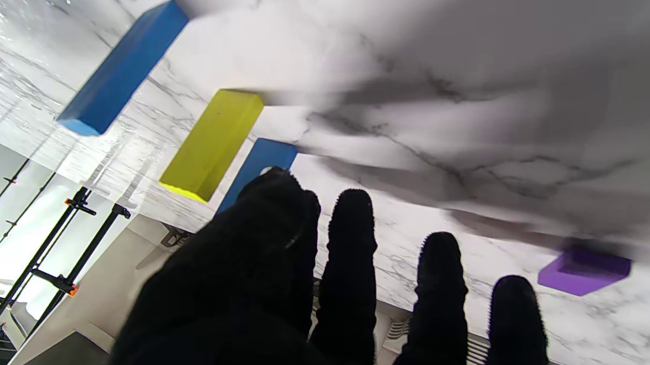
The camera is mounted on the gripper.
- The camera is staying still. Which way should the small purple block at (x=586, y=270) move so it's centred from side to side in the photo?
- Left
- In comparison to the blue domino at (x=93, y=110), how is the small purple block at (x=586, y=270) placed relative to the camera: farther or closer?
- Farther
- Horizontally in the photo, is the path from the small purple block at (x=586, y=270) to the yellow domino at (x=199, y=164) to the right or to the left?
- Left
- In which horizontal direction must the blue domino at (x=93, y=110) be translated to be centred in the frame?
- Right
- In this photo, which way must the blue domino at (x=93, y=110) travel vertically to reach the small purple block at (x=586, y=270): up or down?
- Down
